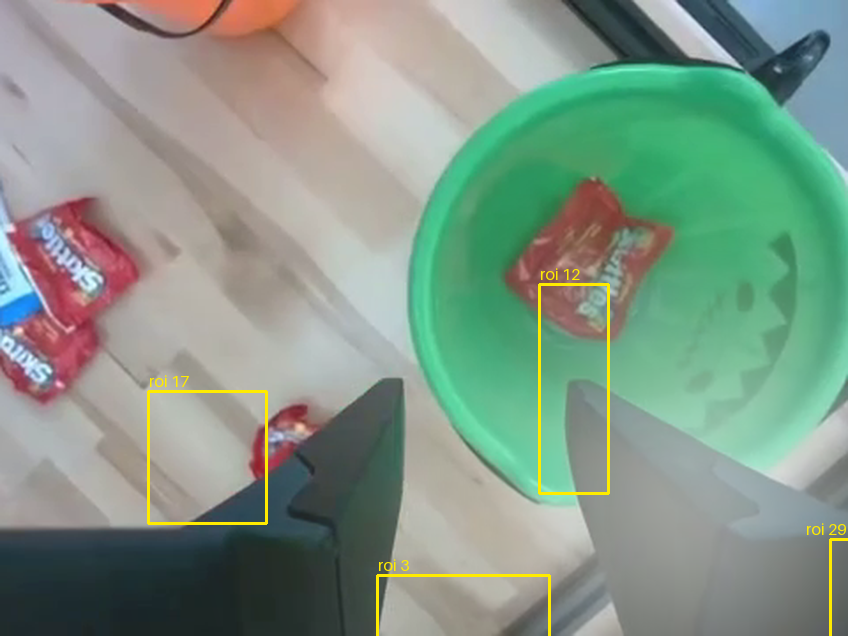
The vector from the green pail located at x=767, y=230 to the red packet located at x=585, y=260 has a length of 10.1cm.
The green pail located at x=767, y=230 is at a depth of 24.5cm.
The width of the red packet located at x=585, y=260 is 6.3cm.
